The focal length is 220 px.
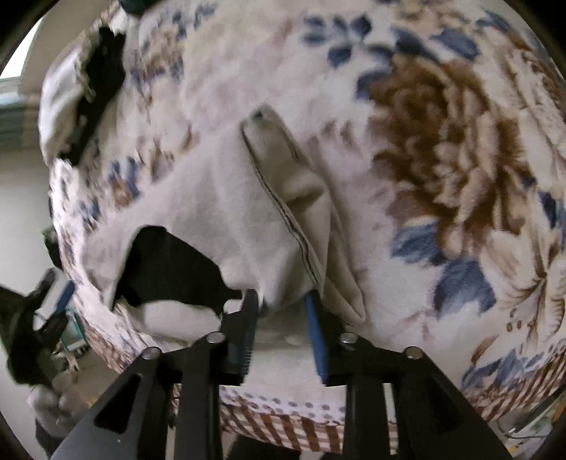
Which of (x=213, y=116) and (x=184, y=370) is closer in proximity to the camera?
(x=184, y=370)

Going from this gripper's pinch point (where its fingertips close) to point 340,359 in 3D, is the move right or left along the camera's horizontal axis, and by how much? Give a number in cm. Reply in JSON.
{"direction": "right", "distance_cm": 2.0}

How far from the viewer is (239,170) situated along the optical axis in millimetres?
128

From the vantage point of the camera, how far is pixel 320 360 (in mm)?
71

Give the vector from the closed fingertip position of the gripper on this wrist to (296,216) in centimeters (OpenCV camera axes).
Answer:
(0.9, -5.2, 1.0)

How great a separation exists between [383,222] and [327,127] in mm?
83

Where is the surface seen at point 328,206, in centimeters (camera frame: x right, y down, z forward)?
(3.1, -2.3, 14.1)

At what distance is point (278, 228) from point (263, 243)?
0.01 m

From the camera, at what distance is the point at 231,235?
141 mm

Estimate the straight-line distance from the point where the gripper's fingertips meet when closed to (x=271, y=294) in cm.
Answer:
1.2

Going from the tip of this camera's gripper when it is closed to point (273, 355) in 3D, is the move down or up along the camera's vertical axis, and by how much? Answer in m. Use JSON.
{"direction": "down", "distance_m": 0.081}

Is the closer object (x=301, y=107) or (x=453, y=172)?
(x=453, y=172)

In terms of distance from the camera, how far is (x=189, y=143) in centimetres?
20.3

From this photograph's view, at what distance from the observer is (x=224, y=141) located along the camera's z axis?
0.431 feet

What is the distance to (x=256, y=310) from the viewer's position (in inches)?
4.06

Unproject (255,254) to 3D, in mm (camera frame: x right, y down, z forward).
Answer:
(-15, 8, 129)

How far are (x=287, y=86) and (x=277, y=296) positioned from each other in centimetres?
16.6

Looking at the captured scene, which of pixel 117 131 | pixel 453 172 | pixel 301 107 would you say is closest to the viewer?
pixel 453 172

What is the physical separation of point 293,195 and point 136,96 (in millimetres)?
335

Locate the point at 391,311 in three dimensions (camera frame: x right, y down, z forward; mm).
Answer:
(86, 56, 149)

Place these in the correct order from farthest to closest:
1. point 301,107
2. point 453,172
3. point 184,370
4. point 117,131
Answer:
point 117,131, point 301,107, point 453,172, point 184,370

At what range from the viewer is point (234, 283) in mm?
143

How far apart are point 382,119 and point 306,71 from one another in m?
0.08

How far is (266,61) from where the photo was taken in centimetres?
15.4

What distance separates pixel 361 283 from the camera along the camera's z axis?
15.7 cm

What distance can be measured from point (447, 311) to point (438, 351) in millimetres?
39

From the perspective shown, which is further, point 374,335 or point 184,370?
point 374,335
